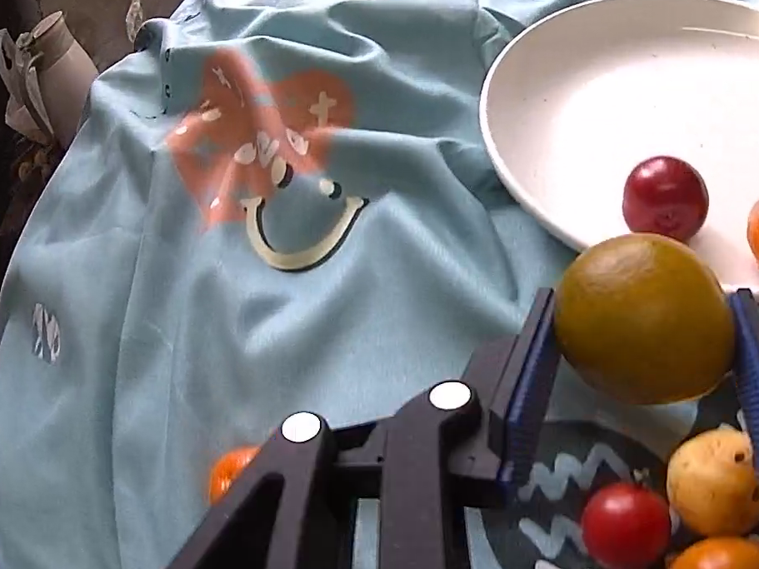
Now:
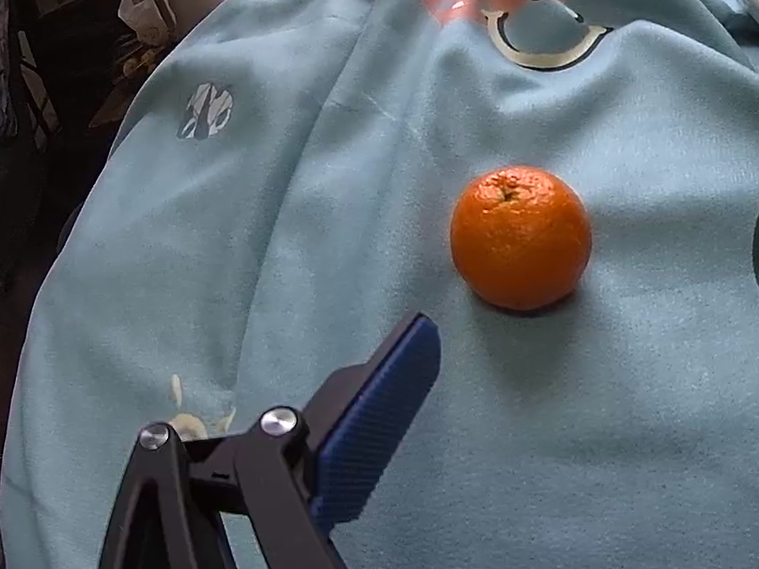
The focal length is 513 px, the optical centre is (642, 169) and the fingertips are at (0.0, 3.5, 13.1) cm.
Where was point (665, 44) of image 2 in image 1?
[401, 237]
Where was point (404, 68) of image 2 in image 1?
[177, 288]
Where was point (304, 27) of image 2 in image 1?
[99, 237]
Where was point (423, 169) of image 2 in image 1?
[188, 428]
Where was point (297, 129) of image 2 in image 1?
[106, 367]
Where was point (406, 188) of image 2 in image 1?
[179, 449]
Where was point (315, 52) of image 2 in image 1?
[106, 275]
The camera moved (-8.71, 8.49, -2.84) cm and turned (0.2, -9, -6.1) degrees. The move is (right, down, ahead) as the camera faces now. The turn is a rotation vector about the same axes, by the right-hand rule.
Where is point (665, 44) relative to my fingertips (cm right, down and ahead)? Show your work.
In image 1: (401, 237)
Lens distortion: too large to triangulate
Depth ≈ 25.3 cm
Right of the camera = (x - centre x) × depth / focal length = (665 - 642) × 25.3 / 513 = 1.1 cm
Down from the camera = (y - centre y) × depth / focal length = (44 - 169) × 25.3 / 513 = -6.2 cm
From the fingertips = (right, down, depth) - fingertips = (1.1, -6.2, 25.3) - (0.0, 3.5, 13.1) = (1.1, -9.7, 12.2) cm
Between the fingers? no
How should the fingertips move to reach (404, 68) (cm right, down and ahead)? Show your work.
In image 1: (177, 288)
Lens distortion: too large to triangulate
Depth ≈ 22.7 cm
Right of the camera ≈ -11.6 cm
Down from the camera ≈ -4.9 cm
From the fingertips = (right, down, depth) - fingertips = (-11.6, -4.9, 22.7) - (0.0, 3.5, 13.1) = (-11.6, -8.4, 9.6) cm
Between the fingers? no
